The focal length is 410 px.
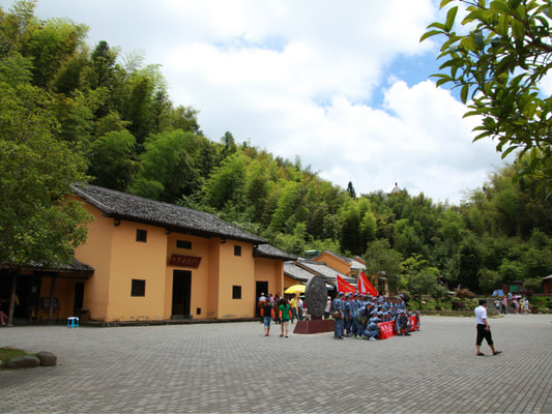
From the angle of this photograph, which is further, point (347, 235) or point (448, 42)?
point (347, 235)

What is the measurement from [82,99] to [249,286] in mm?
14065

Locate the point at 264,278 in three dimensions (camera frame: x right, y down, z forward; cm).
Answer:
(-73, 459, 2594)

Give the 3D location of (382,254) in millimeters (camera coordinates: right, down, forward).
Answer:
(9525, 4212, 36283)

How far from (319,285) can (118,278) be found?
28.5 feet

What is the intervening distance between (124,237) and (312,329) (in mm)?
9120

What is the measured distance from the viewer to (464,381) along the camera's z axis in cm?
677

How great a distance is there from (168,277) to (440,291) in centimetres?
2674

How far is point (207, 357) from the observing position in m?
8.97

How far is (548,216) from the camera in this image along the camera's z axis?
50.0 metres

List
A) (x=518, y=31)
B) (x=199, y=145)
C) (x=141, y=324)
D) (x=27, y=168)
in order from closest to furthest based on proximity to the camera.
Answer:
(x=518, y=31) → (x=27, y=168) → (x=141, y=324) → (x=199, y=145)

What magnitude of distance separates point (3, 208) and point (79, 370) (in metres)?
3.36

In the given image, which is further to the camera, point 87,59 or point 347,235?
point 347,235

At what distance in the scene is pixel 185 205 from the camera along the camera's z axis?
3364 cm

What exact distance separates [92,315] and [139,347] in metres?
8.25

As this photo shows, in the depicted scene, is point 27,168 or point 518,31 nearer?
point 518,31

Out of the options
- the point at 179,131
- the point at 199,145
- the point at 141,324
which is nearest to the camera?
the point at 141,324

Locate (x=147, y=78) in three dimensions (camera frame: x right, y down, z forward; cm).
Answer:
(-907, -910, 2881)

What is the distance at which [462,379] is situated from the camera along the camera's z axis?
6940 millimetres

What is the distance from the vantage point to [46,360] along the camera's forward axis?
7.61m

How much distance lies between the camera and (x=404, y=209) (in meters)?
66.7

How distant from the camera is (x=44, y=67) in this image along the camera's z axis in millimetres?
23712

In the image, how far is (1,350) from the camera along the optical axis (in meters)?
8.29
